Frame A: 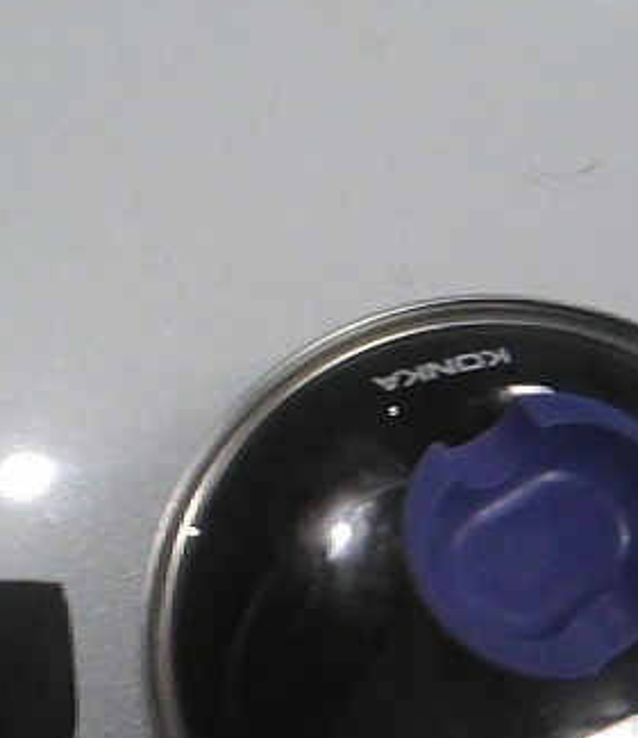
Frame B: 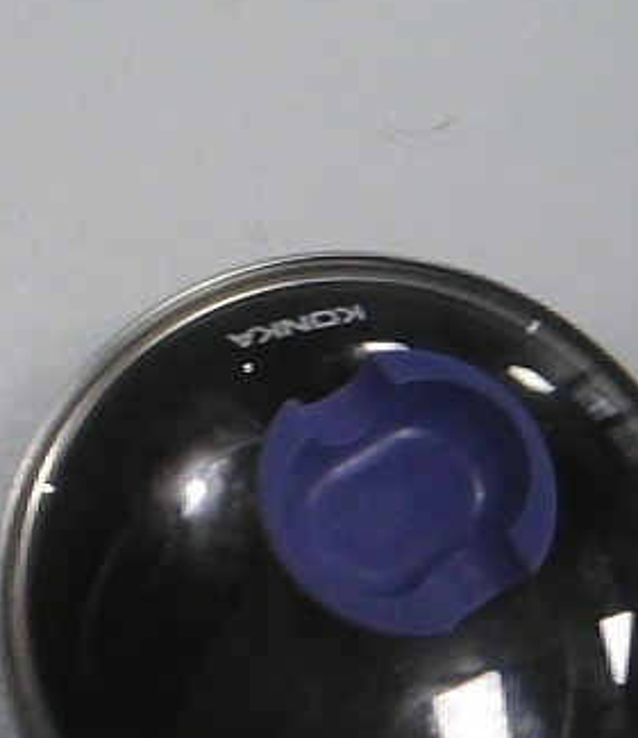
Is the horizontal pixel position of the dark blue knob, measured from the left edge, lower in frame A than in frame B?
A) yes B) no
B
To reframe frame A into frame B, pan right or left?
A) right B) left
A
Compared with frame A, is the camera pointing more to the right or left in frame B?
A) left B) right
B
